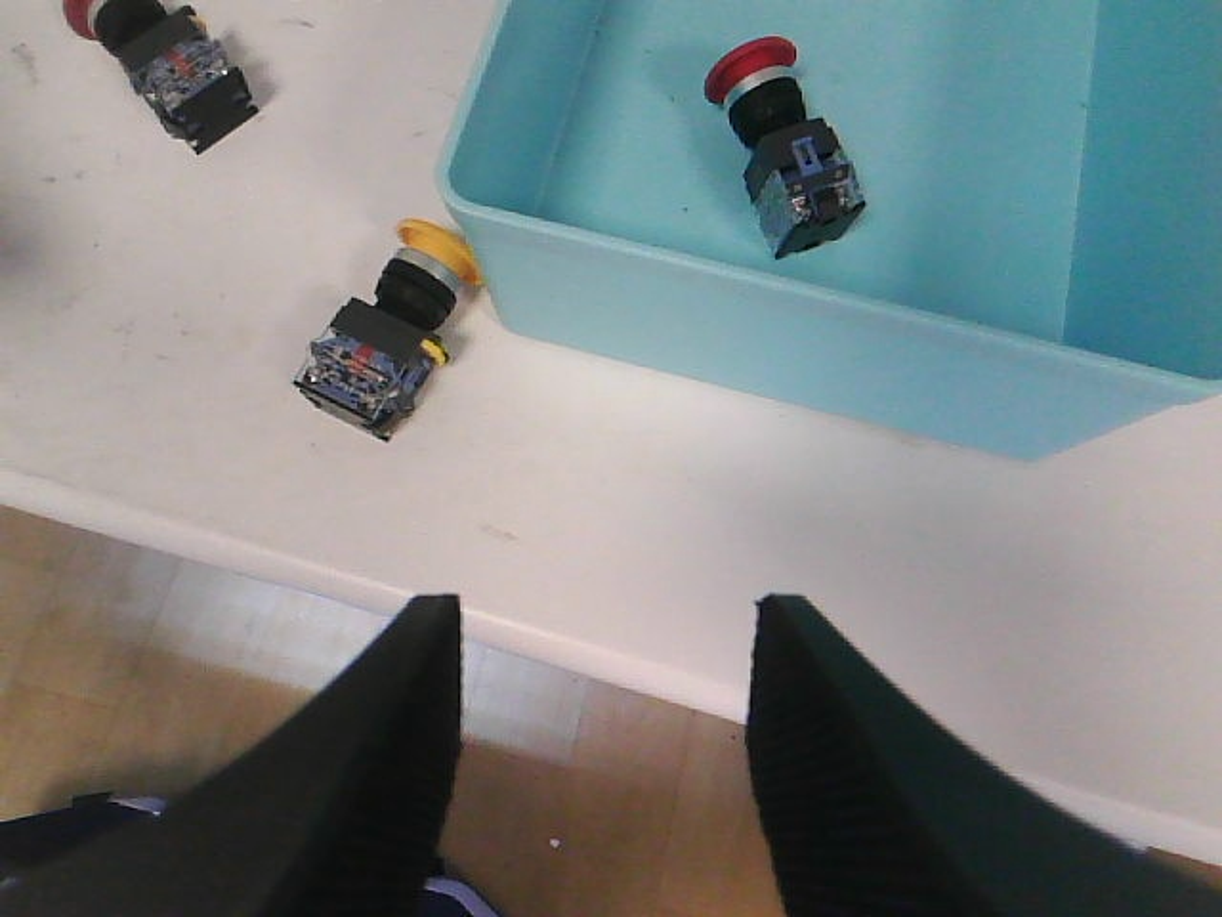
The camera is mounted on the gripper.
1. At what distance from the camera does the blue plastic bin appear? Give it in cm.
38.9 cm
